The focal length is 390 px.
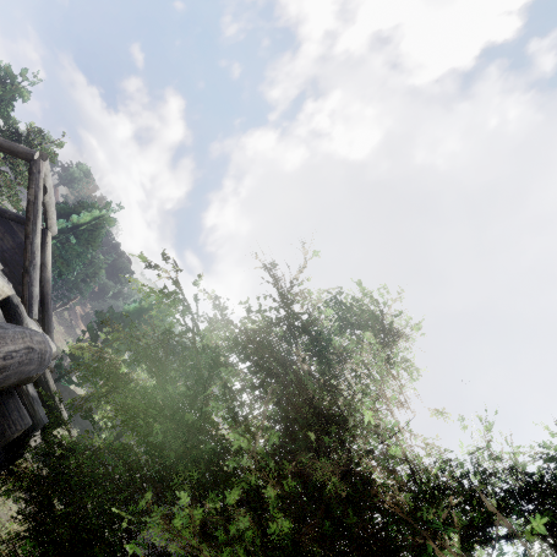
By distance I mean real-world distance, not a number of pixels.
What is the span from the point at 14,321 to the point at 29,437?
2657mm

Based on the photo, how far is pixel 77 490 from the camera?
4999mm

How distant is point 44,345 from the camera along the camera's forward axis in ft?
9.27

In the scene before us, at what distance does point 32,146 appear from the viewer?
20688 mm

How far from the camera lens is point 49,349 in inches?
114

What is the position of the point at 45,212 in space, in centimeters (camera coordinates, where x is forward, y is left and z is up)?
(1459, 915, 264)

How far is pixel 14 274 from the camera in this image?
1477 cm

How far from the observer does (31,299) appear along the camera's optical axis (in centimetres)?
1069

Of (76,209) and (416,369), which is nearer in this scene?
(416,369)

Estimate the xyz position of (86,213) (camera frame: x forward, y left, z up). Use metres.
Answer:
(29.12, 15.01, 5.14)

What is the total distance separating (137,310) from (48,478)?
922 inches

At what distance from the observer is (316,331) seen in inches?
139

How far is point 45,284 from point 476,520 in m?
15.9

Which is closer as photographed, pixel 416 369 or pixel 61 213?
pixel 416 369

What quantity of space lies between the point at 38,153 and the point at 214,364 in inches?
489

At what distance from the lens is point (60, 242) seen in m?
29.8

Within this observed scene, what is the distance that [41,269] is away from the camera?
598 inches

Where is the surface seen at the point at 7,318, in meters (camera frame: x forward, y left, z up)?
(6.42, 4.60, -0.66)

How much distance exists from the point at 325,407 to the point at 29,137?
24352 millimetres

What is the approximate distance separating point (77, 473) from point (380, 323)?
4216 mm
